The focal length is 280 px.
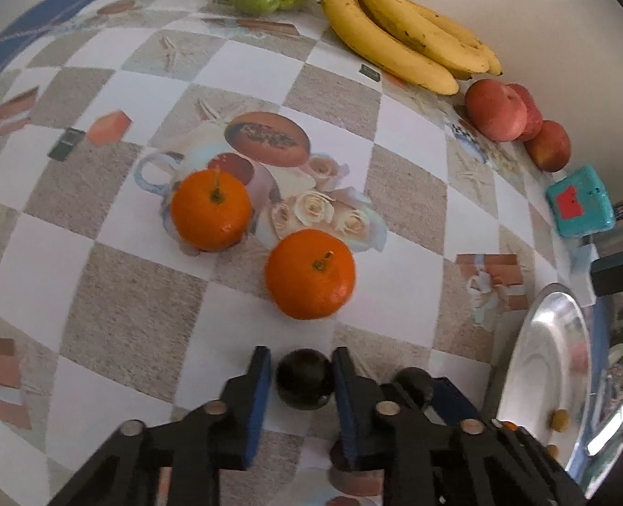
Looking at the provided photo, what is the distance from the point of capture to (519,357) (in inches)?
7.13

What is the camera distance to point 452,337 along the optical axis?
0.535 feet

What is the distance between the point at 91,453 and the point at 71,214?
5.03 inches

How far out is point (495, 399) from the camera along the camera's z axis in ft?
0.45

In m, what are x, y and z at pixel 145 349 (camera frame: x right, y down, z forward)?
(-0.077, 0.043, 0.109)

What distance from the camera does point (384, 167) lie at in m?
0.18

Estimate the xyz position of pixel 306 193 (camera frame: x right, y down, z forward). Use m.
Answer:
(-0.002, -0.034, 0.158)

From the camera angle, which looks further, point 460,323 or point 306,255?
point 460,323

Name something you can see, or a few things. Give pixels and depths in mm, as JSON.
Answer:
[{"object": "small dark plum", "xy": [303, 378], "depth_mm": 107}]

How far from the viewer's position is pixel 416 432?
0.06m

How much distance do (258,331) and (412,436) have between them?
8.7 cm

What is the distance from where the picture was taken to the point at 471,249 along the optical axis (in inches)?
7.47

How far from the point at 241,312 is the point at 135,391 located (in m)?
0.07

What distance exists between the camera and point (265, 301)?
0.439 feet

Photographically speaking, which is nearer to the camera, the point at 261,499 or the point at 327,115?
the point at 261,499

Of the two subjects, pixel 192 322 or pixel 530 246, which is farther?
pixel 530 246

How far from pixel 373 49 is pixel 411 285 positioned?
214 millimetres

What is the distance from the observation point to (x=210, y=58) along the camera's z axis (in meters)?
0.17
